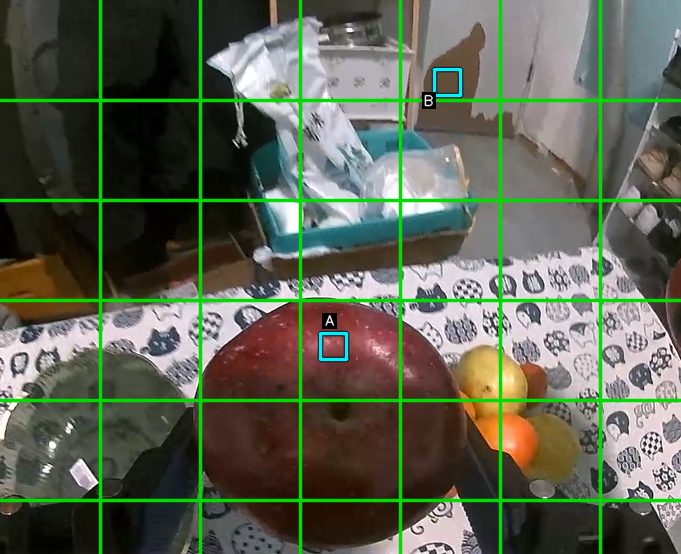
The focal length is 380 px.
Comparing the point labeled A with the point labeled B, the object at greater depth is the point labeled B.
